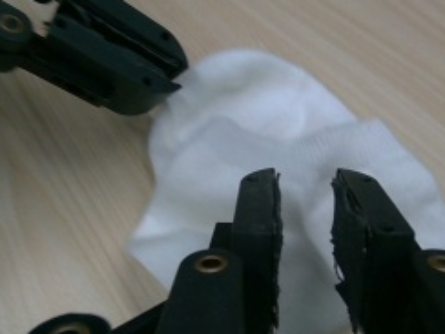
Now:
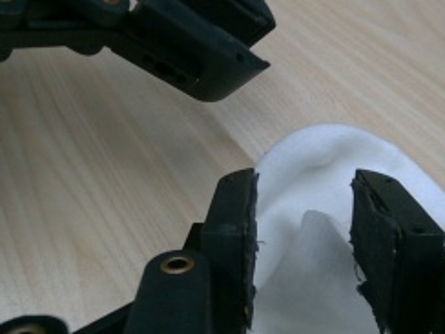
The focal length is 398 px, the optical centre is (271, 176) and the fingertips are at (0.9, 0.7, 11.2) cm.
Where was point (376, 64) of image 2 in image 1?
[300, 9]
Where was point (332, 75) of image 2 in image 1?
[257, 19]
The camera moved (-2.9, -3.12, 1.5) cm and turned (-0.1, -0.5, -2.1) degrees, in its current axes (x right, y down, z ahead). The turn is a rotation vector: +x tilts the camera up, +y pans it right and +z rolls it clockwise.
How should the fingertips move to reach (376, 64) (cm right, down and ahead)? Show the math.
Match in image 1: (300, 9)
Lens distortion: small
Without the rotation = (300, 9) rotated by (0.1, 0.5, 2.1) degrees = (310, 9)
Parallax in x = 310 - 376 = -66 px
Pixels from centre = 310 - 271 = 39 px
Depth = (focal length * move right - pixels from centre * move ahead) / parallax = (398 * (-2.9) - 39 * 1.5) / (-66) = (-1154.2 - 58.5) / (-66) = -1212.7 / (-66) = 18.4 cm
Right of the camera = (x - centre x) * depth / focal length = (376 - 271) * 18.4 / 398 = 4.9 cm
Down from the camera = (y - centre y) * depth / focal length = (64 - 176) * 18.4 / 398 = -5.2 cm
Offset = (right, down, depth) - fingertips = (4.9, -5.2, 18.4) - (0.9, 0.7, 11.2) = (4.0, -5.9, 7.2) cm
Between the fingers? no
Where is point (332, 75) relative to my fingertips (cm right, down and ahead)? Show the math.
Match in image 1: (257, 19)
Lens distortion: small
Without the rotation = (257, 19) rotated by (0.1, 0.5, 2.1) degrees = (266, 18)
Parallax in x = 266 - 332 = -66 px
Pixels from centre = 266 - 271 = -5 px
Depth = (focal length * move right - pixels from centre * move ahead) / parallax = (398 * (-2.9) - (-5) * 1.5) / (-66) = (-1154.2 - (-7.5)) / (-66) = -1146.7 / (-66) = 17.4 cm
Right of the camera = (x - centre x) * depth / focal length = (332 - 271) * 17.4 / 398 = 2.7 cm
Down from the camera = (y - centre y) * depth / focal length = (75 - 176) * 17.4 / 398 = -4.4 cm
Offset = (right, down, depth) - fingertips = (2.7, -4.4, 17.4) - (0.9, 0.7, 11.2) = (1.8, -5.1, 6.2) cm
Between the fingers? no
